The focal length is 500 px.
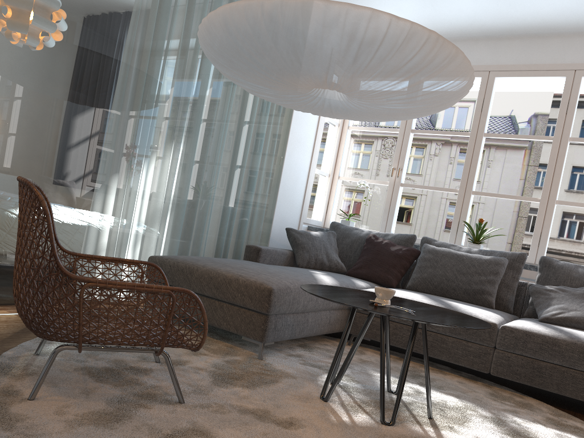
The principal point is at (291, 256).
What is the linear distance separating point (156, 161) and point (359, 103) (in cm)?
140

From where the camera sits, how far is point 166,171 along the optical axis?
11.2ft

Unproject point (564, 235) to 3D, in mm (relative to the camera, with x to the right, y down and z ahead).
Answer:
(28576, -2275, 52923)

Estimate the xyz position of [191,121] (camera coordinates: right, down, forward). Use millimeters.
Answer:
(-700, -940, 3508)

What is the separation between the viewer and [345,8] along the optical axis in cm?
200

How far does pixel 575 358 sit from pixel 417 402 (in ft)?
3.30

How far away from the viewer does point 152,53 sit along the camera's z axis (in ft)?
10.3

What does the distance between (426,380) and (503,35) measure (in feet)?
12.0

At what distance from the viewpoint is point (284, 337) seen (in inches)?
112

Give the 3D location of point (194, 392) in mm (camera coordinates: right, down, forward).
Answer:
(-385, 535, 1996)

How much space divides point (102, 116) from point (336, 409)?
2104 millimetres

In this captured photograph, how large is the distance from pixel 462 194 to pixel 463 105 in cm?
6003

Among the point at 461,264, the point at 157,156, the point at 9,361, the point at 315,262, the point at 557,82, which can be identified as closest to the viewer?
the point at 9,361

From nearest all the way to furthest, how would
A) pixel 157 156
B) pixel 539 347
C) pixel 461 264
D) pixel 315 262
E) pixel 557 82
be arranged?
pixel 539 347, pixel 157 156, pixel 461 264, pixel 315 262, pixel 557 82

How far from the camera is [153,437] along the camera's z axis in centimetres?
155

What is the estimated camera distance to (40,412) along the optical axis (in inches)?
61.5

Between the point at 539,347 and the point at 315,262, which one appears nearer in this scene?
the point at 539,347

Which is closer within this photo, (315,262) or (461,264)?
(461,264)

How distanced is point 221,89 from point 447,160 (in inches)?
2381

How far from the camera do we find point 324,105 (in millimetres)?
2911

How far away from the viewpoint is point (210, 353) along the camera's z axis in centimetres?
261

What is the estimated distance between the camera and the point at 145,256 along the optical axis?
338 cm

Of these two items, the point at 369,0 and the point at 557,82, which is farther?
the point at 557,82
